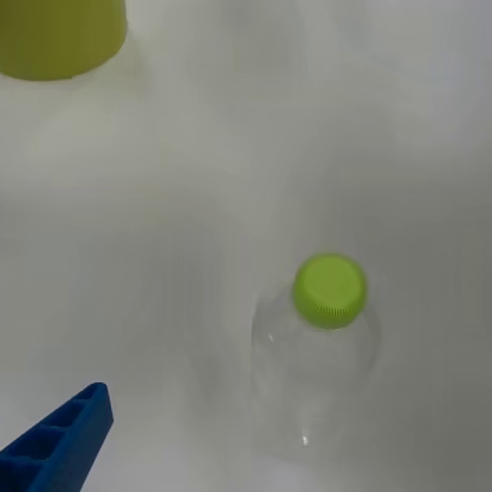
Depth of the bottle located at (311, 354) from the viewer?
Answer: 25 cm
I'm about to grab the lime-green cap located at (326, 291). How wide is it?
Answer: 3 cm
